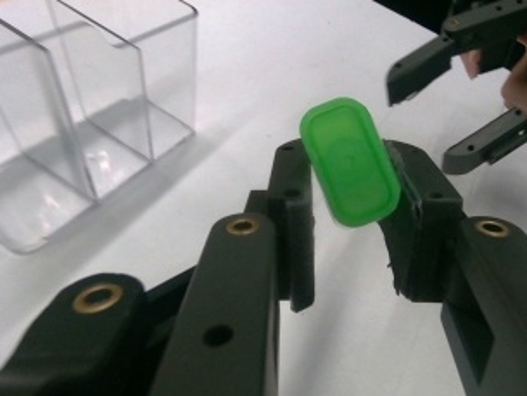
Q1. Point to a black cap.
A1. Not visible

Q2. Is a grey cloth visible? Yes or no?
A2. No

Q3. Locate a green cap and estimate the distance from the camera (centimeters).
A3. <349, 161>, 9cm

